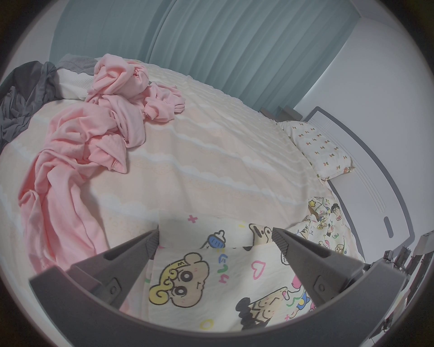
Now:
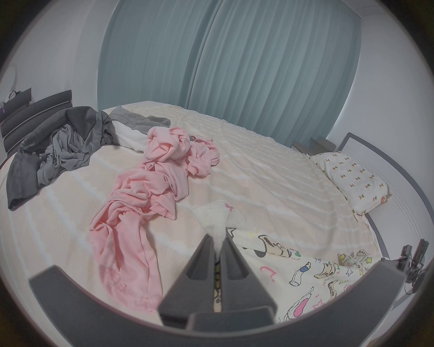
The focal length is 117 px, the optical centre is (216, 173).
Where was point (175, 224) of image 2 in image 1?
[127, 179]
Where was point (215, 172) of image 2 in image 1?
[179, 120]
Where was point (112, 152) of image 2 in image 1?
[54, 107]
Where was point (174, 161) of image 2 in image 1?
[127, 99]
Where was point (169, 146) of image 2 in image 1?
[119, 72]
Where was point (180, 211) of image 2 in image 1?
[134, 161]
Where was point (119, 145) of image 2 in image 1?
[62, 98]
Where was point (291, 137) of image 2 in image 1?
[259, 102]
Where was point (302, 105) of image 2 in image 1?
[275, 72]
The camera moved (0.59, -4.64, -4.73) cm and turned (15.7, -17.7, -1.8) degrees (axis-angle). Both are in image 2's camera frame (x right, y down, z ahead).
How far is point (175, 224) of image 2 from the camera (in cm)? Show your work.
Match in image 1: (127, 179)
Lens distortion: too large to triangulate
Depth by eye ≈ 17.6 cm
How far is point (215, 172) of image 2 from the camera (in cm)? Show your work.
Match in image 1: (179, 120)
Lens distortion: too large to triangulate
Depth by eye ≈ 32.1 cm
